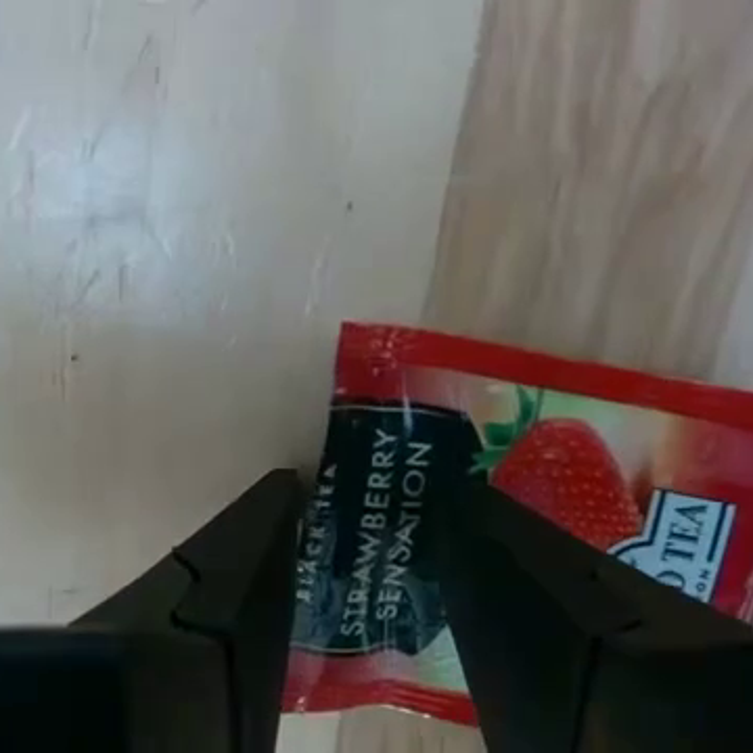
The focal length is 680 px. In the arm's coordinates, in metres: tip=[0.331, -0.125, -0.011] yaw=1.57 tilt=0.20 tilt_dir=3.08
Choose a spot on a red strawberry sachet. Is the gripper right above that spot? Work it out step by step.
Red strawberry sachet: at (662, 463)
Where the gripper would land: (372, 501)
Error right in the picture ~ 0.042 m
Error up in the picture ~ 0.008 m
Picture right, in the arm's axes = (cos(yaw), sin(yaw)) = (cos(1.57), sin(1.57)) = (0.001, 1.000)
Picture up, in the arm's axes = (-sin(yaw), cos(yaw)) = (-1.000, 0.001)
Move = error right * picture right + error up * picture up = 0.042 * (0.001, 1.000) + 0.008 * (-1.000, 0.001) = (-0.008, 0.042) m
Target = tip + move = (0.331, -0.125) + (-0.008, 0.042) = (0.323, -0.083) m
Length of the move = sqrt((-0.008)**2 + 0.042**2) = 0.043 m
Lined up (within 0.02 m)? 0.043 >= 0.02, so no
